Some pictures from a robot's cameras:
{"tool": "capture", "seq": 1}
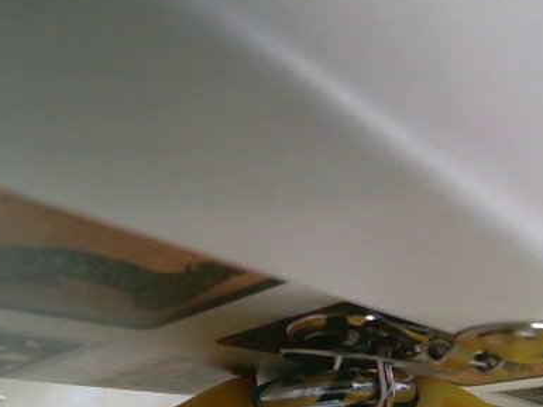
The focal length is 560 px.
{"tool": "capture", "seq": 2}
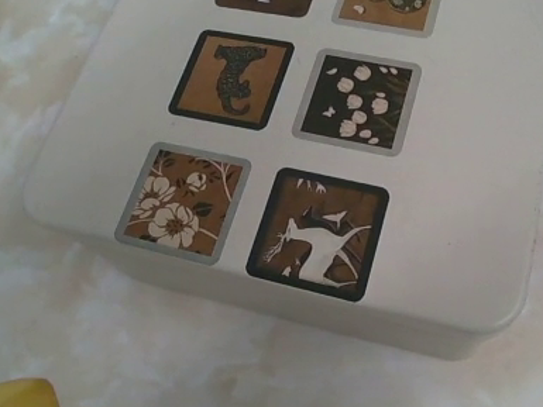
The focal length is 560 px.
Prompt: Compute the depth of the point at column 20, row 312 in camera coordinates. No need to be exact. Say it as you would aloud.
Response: Twenty-nine centimetres.

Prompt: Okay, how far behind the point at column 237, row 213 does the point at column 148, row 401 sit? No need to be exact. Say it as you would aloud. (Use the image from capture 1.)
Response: Eleven centimetres.

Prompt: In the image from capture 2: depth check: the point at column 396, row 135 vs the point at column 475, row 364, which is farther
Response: The point at column 475, row 364.

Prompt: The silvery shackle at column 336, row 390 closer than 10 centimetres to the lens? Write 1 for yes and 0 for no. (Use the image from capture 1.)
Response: 1

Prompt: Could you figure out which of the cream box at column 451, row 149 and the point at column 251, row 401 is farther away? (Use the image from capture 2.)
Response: The point at column 251, row 401.

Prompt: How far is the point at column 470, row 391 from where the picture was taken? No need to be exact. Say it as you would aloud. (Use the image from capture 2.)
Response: Twenty-three centimetres.

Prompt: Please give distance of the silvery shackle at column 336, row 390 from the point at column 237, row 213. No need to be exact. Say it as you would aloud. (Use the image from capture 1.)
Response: Four centimetres.

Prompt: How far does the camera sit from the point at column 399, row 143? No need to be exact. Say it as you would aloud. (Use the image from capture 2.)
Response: Nineteen centimetres.

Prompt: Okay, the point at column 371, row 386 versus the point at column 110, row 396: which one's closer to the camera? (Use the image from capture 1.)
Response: The point at column 371, row 386.

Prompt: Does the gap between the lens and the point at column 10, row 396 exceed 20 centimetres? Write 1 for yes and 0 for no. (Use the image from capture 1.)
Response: 0

